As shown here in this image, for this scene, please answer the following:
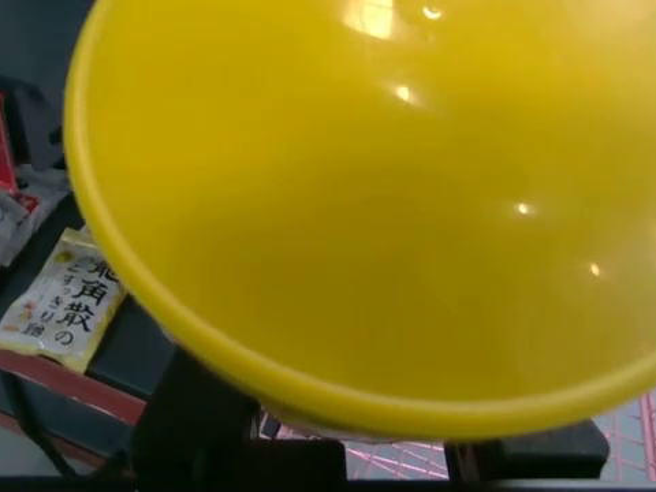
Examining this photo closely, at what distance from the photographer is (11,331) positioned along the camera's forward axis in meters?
0.522

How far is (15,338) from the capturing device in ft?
1.686

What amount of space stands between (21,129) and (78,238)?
20.49 inches

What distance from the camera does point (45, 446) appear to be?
0.883m

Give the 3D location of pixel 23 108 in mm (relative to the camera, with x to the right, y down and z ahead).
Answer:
(-118, -53, 167)

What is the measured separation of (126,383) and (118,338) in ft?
0.207

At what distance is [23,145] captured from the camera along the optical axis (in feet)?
0.563

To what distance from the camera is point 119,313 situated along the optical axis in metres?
0.572

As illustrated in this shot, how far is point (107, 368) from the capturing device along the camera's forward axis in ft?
1.720

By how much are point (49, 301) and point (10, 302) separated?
71 mm

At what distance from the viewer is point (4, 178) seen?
17.7cm

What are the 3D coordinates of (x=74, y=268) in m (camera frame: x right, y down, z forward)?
(-0.343, 0.031, 0.586)

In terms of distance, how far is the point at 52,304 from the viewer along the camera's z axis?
21.71 inches

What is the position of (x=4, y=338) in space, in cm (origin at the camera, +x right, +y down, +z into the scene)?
(-38.8, 11.1, 51.4)

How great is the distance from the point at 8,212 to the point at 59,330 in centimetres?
21.1

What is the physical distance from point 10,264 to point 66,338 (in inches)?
7.02

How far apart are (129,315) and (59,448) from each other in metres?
0.567

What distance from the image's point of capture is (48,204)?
67.2 cm
